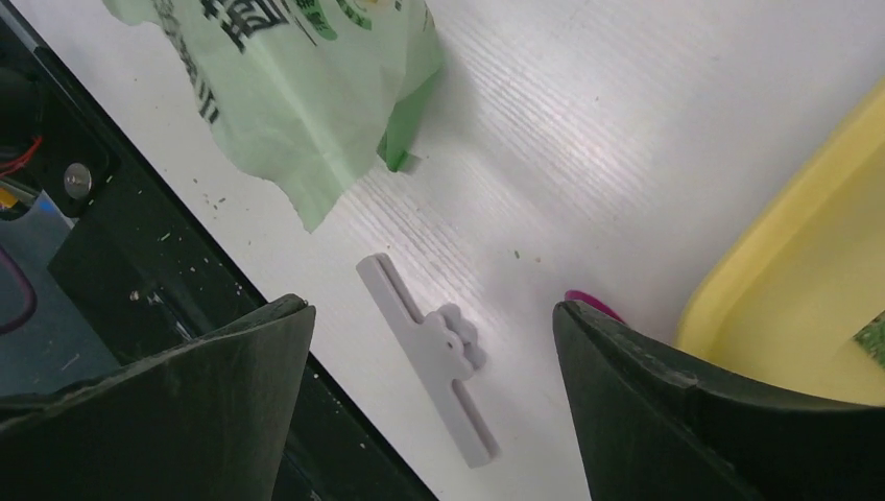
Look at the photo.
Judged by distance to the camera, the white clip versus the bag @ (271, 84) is farther.
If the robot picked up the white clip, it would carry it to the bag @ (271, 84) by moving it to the left in the frame.
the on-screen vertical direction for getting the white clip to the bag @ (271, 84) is up
